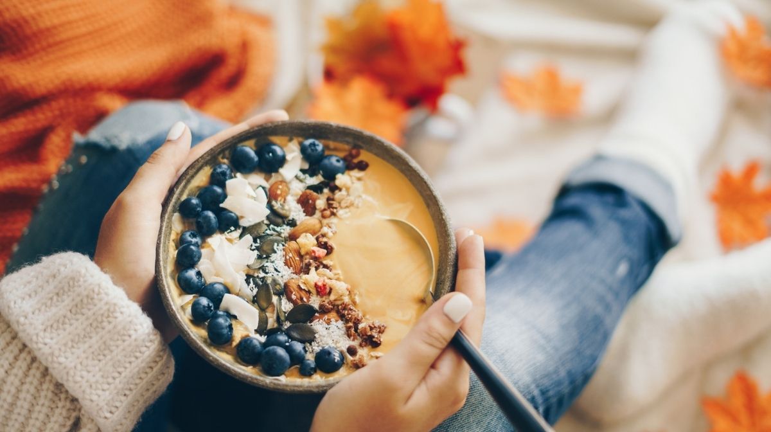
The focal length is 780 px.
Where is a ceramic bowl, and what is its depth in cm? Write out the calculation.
Position in the image: (299, 132)
Edges: (165, 305), (417, 164)
Size in pixels = √((417 − 165)² + (305 − 164)²) = 289 px
True size ≈ 14.2 cm
Depth = focal length × true size ÷ size in pixels = 780 × 14.2 ÷ 289 = 38.3 cm
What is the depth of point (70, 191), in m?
0.465
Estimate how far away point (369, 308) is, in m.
0.380
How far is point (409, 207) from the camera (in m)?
0.398
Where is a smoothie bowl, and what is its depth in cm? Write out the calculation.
Position in the image: (302, 253)
Edges: (159, 288), (446, 218)
Size in pixels = √((446 − 159)² + (288 − 218)²) = 295 px
True size ≈ 14.5 cm
Depth = focal length × true size ÷ size in pixels = 780 × 14.5 ÷ 295 = 38.3 cm
